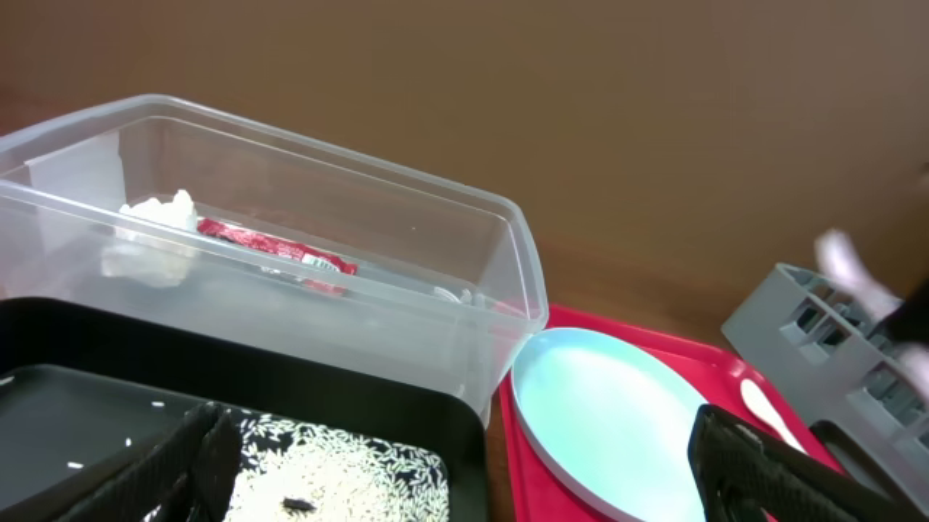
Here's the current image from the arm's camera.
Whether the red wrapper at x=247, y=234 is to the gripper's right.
No.

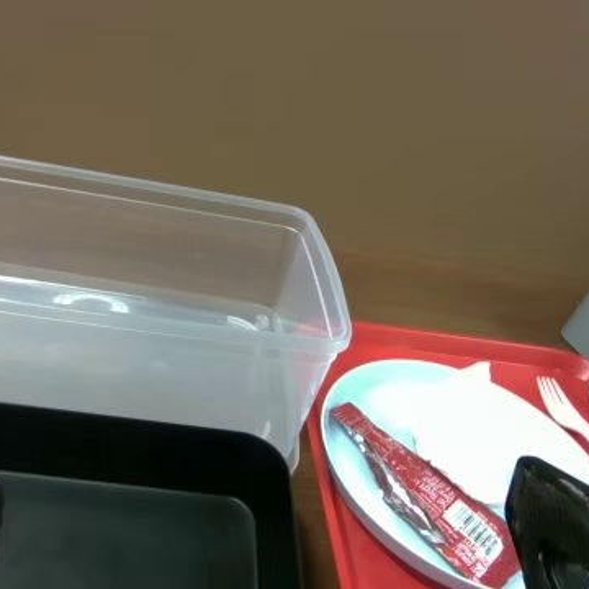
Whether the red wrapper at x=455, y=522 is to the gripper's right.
Yes.

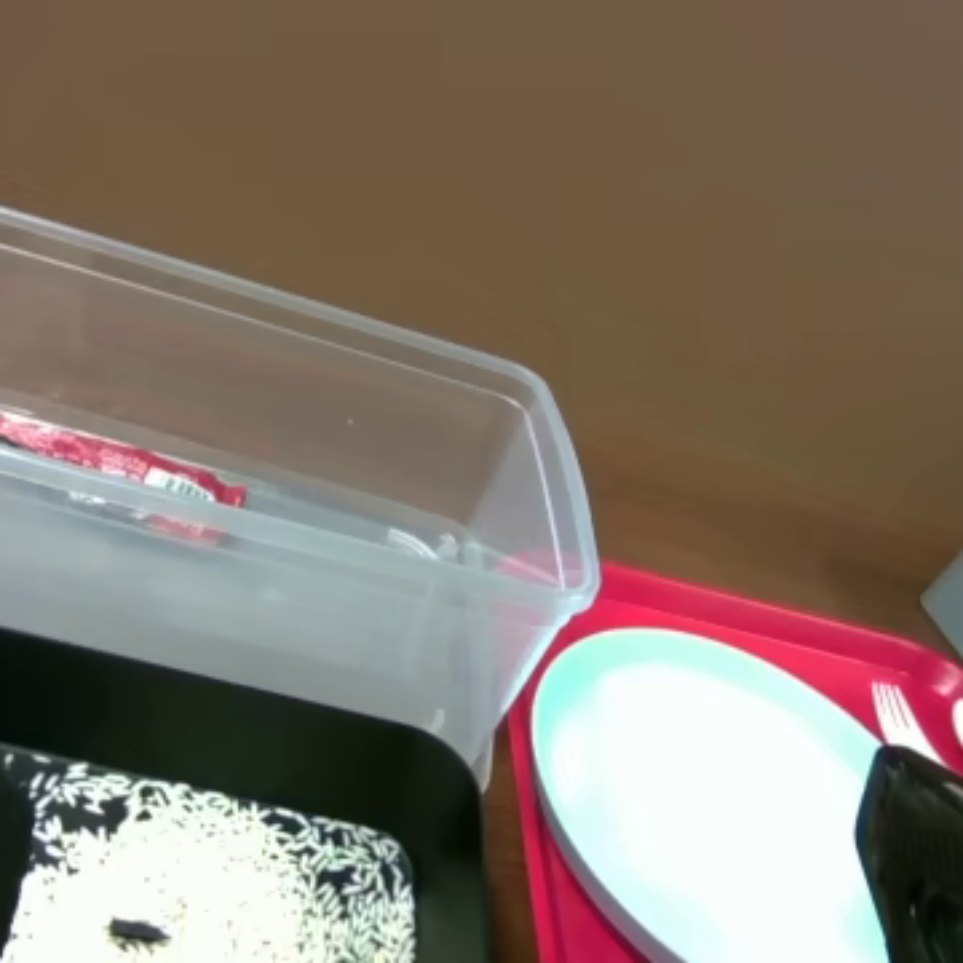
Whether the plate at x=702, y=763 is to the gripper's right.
Yes.

